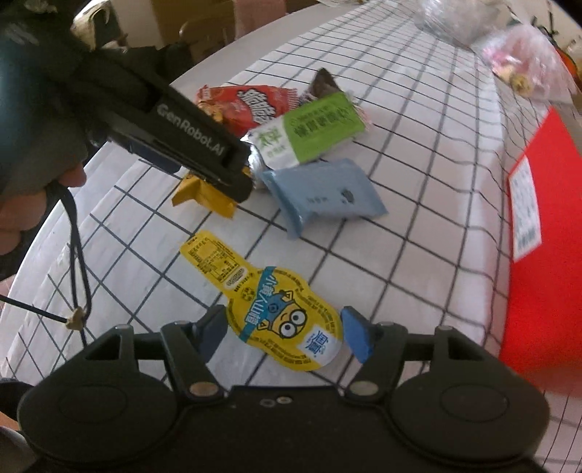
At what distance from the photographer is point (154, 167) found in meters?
0.236

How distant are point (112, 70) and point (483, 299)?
0.244 m

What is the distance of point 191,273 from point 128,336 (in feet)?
0.373

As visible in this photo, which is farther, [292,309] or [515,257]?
[515,257]

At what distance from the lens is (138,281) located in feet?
0.602

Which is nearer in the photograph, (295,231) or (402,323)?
(402,323)

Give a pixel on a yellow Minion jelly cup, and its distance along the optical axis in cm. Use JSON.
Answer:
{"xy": [287, 320], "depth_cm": 13.2}

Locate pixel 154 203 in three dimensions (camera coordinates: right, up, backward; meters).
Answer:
(-0.115, 0.039, -0.215)

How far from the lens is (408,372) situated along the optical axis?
0.451 ft

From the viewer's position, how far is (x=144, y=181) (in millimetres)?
229

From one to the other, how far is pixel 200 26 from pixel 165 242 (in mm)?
638

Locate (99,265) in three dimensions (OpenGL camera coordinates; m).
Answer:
(-0.159, -0.015, -0.191)

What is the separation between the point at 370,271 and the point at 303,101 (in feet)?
0.586

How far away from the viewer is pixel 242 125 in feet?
0.692

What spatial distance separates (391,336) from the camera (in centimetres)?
8.1

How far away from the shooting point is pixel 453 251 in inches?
7.15

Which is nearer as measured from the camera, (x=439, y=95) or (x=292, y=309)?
(x=292, y=309)

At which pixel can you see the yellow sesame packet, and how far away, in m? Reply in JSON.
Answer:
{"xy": [203, 196], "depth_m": 0.186}

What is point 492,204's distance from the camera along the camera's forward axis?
19.3 centimetres
